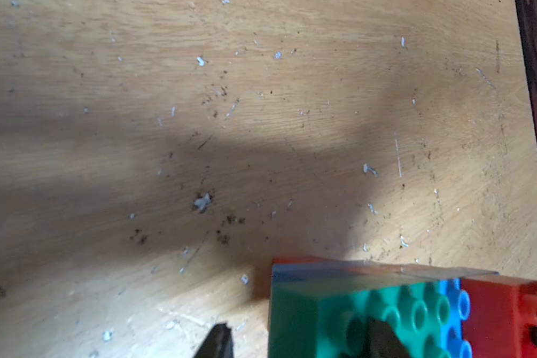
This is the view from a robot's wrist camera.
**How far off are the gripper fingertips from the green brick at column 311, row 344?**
0.014 m

